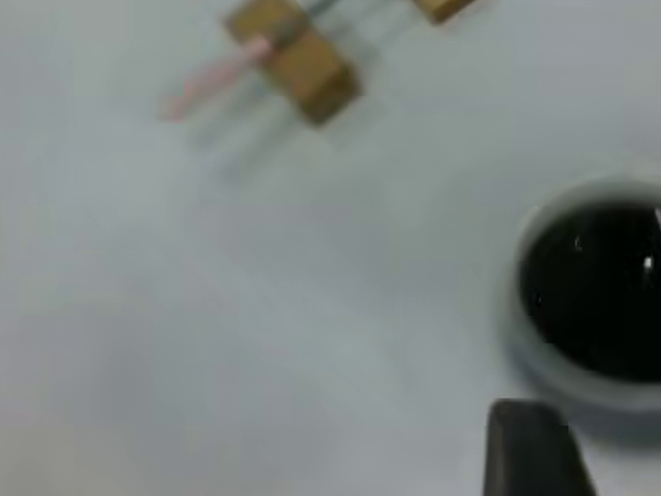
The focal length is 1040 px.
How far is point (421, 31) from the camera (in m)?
0.424
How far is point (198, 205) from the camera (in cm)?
42.1
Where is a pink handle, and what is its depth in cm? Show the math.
Location: (212, 79)
Edges: (161, 115), (270, 40)
Size in the image = sqrt((270 - 161)^2 + (115 - 40)^2) = 132 px
Actual size: about 5.8 cm
Distance = focal length * actual size / size in the image = 1040 * 5.8 / 132 = 45.7 cm
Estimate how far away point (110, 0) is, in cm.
47.1
